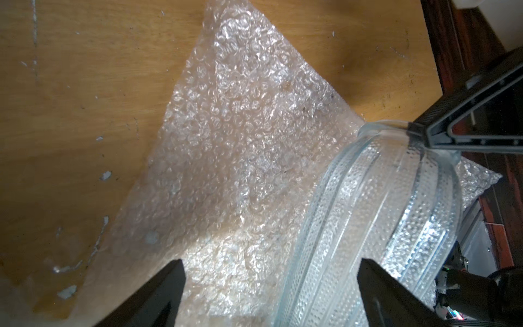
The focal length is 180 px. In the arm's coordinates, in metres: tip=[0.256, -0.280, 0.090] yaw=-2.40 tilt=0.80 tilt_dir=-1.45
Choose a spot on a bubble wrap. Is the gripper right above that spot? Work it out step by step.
Bubble wrap: at (240, 126)
Going straight down, the gripper lands at: (219, 238)
Gap right in the picture ≈ 0.016 m
Gap up in the picture ≈ 0.097 m
Picture right, in the arm's axes = (cos(yaw), sin(yaw)) = (cos(-2.40), sin(-2.40)) = (-0.737, -0.675)
Picture up, in the arm's axes = (-sin(yaw), cos(yaw)) = (0.675, -0.737)
Move = gap right × picture right + gap up × picture up = 0.016 × (-0.737, -0.675) + 0.097 × (0.675, -0.737) = (0.054, -0.082) m
Goal = tip + move = (0.256, -0.280) + (0.054, -0.082) = (0.310, -0.362) m
Length of the move = √(0.054² + (-0.082)²) = 0.098 m
Lined up (within 0.02 m)? 0.098 ≥ 0.02, so no
